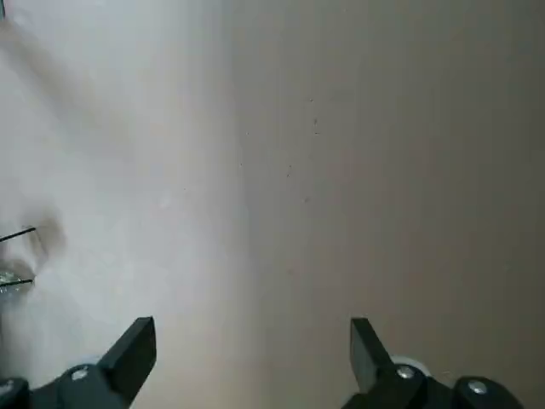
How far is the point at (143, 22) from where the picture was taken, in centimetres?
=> 57 centimetres
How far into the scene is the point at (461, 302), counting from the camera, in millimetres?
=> 575 millimetres
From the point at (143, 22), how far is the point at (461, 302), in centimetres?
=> 74 centimetres
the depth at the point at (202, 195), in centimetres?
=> 60 centimetres
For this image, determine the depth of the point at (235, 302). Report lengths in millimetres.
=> 619 millimetres
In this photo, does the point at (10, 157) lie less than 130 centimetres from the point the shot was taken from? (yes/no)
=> Yes
